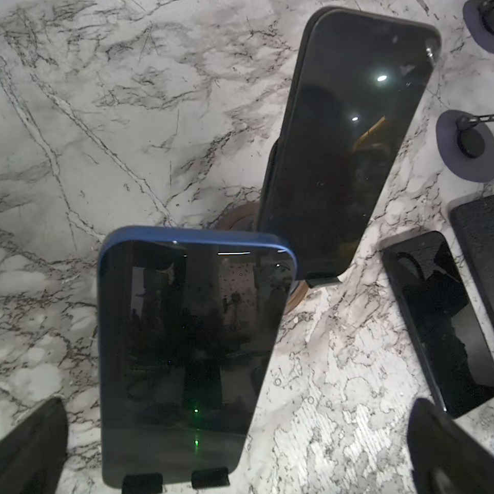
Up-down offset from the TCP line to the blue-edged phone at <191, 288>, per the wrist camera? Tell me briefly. 1.4cm up in the tool frame.
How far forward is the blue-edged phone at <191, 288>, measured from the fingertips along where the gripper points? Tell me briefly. 3.4cm or so.
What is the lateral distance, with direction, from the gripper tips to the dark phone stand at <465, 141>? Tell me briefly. 25.3cm right.
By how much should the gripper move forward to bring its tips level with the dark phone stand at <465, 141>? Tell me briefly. Approx. 30.6cm.
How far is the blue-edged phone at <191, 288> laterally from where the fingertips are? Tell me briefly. Around 1.4cm left.
